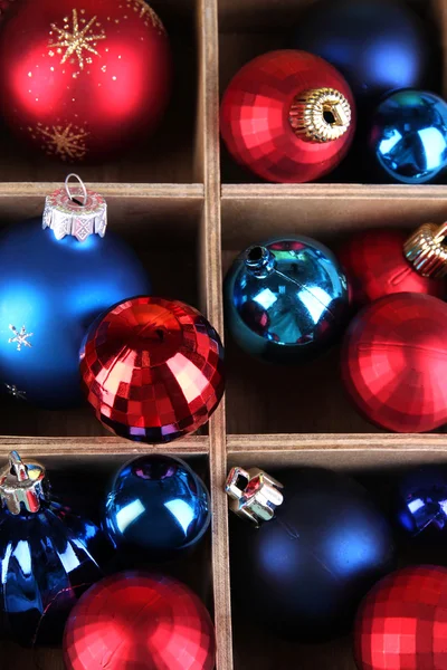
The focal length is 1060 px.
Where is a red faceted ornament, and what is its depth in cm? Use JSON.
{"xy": [152, 370], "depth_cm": 34.8}
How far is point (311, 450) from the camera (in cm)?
41.0
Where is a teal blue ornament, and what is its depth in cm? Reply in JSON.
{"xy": [286, 299], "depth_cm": 39.9}
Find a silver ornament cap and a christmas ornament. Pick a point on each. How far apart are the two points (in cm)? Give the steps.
Silver ornament cap: pixel (75, 211), depth ≈ 38.6 cm
Christmas ornament: pixel (304, 547), depth ≈ 38.1 cm
Offset across the image ≈ 14.7 cm
Depth offset = 38.6 − 38.1 = 0.5 cm
Distance = √(offset across the image² + depth offset²) = √(14.7² + 0.5²) = 14.7 cm
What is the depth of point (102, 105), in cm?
41.1
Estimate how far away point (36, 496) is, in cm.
36.2
